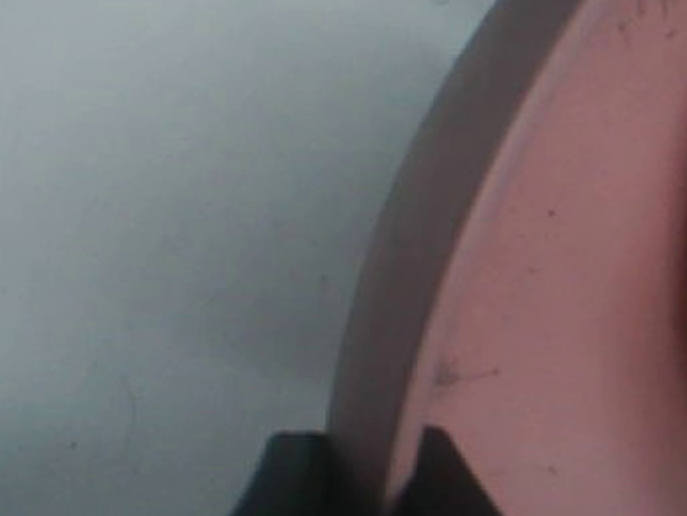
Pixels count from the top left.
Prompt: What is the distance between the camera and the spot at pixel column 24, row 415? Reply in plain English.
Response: The spot at pixel column 24, row 415 has a depth from the camera of 0.244 metres.

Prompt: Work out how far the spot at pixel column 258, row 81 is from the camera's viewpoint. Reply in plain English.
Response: Seen from the camera, the spot at pixel column 258, row 81 lies at a depth of 0.268 metres.

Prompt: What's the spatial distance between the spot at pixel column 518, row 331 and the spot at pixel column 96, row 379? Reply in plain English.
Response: The 3D distance between the spot at pixel column 518, row 331 and the spot at pixel column 96, row 379 comes to 0.141 metres.

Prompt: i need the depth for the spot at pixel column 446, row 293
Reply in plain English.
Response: The scene depth at the spot at pixel column 446, row 293 is 0.098 metres.

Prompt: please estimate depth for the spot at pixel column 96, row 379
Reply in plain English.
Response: Measured from the camera, the spot at pixel column 96, row 379 is 0.255 metres away.

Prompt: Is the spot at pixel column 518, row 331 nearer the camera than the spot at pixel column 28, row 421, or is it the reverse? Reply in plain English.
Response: Between the spot at pixel column 28, row 421 and the spot at pixel column 518, row 331, the nearer to the camera turns out to be the spot at pixel column 518, row 331.

